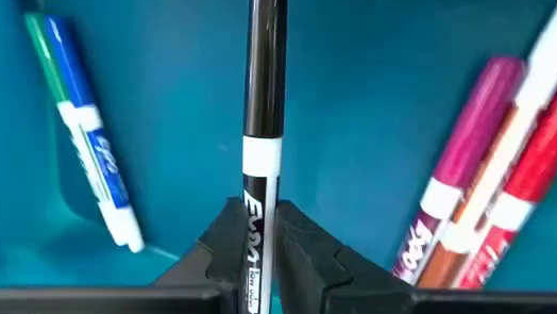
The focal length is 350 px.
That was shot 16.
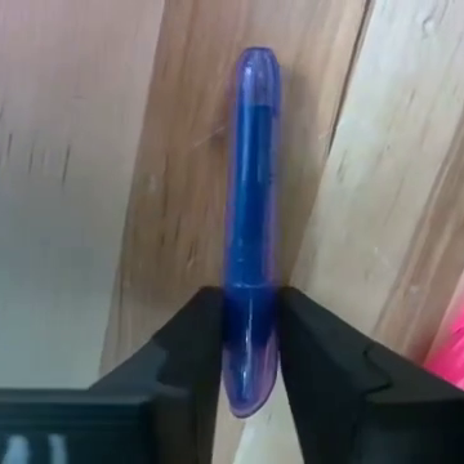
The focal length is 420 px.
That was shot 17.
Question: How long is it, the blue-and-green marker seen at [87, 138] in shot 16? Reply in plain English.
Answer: The longest side of the blue-and-green marker seen at [87, 138] in shot 16 is approximately 130mm.

